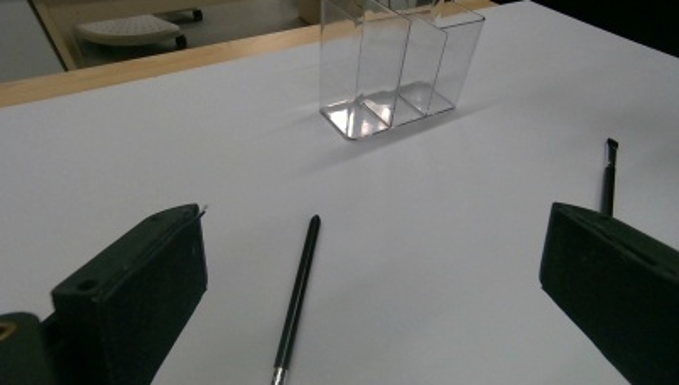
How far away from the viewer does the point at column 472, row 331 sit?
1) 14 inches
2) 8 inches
2
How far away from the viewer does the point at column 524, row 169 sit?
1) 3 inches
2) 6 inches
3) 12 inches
3
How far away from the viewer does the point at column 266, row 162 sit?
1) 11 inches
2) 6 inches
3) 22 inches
1
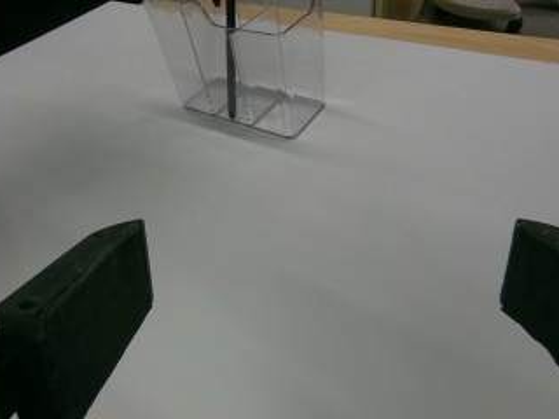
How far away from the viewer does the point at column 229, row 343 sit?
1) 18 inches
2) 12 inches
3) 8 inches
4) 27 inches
3
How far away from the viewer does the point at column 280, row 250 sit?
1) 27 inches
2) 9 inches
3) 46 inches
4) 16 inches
2
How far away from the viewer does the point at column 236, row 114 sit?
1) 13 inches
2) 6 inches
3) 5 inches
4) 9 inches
1
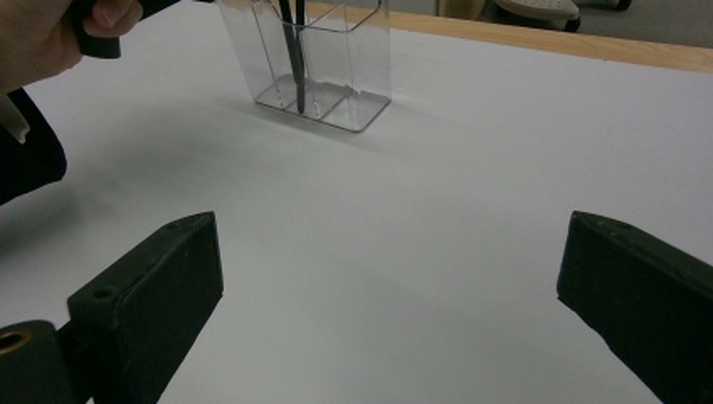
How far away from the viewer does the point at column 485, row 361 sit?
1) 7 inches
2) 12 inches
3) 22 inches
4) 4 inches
1
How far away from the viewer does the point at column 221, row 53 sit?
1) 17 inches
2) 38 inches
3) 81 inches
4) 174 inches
1
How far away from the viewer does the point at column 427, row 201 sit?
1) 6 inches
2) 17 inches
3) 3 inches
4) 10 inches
4
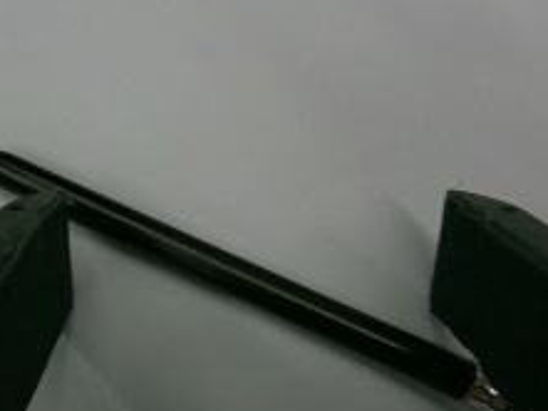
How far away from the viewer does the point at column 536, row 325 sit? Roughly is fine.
3 inches
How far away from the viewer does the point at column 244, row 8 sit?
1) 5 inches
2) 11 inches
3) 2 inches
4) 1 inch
1
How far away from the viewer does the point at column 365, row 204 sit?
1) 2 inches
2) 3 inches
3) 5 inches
3
